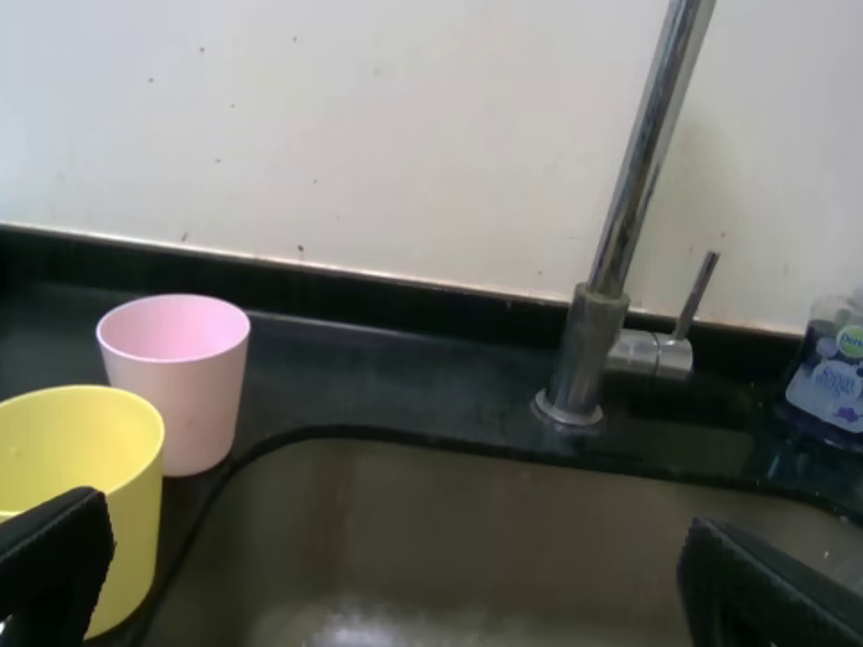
Question: Which way, left or right, should a helper shove the faucet, as seen by the camera, so the gap between it and the gripper shrinks?
Answer: left

Question: Which gripper side, right or left, should face away from the pink cup for a sideways push, as the camera sees it?
Answer: right

Question: Which side edge, right or left, could the faucet reach with the shorter sideways trip?
Answer: right

Question: Which of the faucet or the soap bottle seen at (851, 362) survives longer if the picture is cropped downward from its top?
Answer: the soap bottle

Question: If someone behind the camera can't find the pink cup, should I say check to the left or right of the soap bottle seen at (851, 362)?
Answer: left

Question: Which side, left or right, should the arm veer to avoid clipping the soap bottle seen at (851, 362)?
Answer: left

